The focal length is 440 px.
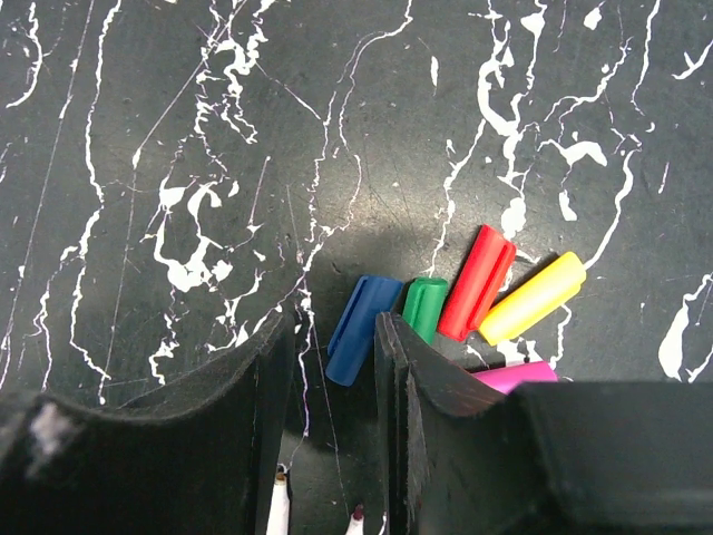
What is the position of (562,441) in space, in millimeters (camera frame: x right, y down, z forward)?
(15, 12, 32)

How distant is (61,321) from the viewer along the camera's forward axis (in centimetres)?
16.8

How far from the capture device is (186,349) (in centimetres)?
16.6

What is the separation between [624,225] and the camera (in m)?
0.158

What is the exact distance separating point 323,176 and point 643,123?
0.385ft

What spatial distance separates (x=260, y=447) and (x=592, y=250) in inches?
5.22

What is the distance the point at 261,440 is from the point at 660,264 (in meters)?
0.151

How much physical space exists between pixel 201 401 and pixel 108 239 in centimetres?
12.1

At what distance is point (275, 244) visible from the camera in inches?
6.43

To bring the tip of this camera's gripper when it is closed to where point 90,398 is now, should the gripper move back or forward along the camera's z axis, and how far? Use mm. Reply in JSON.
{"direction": "forward", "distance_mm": 19}

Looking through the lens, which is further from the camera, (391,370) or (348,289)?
(348,289)

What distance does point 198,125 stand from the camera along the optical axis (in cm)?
16.3

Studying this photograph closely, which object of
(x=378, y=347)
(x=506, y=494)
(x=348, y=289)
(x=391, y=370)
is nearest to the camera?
(x=506, y=494)

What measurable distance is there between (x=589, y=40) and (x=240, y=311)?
0.529 feet

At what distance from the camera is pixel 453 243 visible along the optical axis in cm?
16.1

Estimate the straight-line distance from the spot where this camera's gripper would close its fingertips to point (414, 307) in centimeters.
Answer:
2.9

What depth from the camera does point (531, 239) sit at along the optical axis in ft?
0.523

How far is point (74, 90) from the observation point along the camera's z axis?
16.4 cm

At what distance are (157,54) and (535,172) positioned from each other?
147mm

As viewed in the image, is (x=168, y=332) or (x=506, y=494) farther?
(x=168, y=332)

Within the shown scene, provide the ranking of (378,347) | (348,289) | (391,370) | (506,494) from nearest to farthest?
1. (506,494)
2. (391,370)
3. (378,347)
4. (348,289)

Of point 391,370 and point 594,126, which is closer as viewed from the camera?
point 391,370

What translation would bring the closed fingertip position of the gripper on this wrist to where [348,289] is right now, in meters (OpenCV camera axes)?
(0.005, -0.010, 0.014)

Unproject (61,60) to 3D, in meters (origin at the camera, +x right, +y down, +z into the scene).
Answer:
(-0.112, -0.080, 0.164)

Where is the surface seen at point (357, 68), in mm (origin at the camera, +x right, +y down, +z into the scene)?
(0, -74, 160)

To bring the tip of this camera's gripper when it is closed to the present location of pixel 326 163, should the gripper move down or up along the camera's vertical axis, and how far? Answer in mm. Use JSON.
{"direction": "up", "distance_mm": 57}

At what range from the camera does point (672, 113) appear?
0.156 metres
